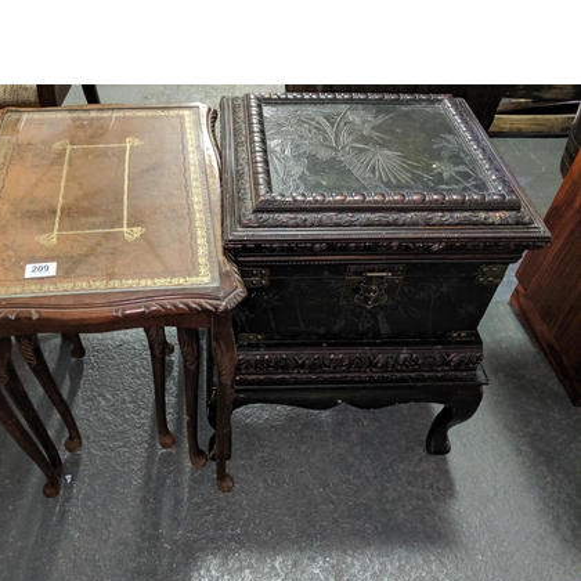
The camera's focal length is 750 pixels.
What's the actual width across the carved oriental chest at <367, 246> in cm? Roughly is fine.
approx. 44 cm
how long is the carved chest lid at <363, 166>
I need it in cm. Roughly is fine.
approx. 42 cm
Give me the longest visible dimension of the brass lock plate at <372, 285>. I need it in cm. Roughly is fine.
approx. 9 cm
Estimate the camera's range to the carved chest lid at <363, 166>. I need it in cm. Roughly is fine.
approx. 109 cm
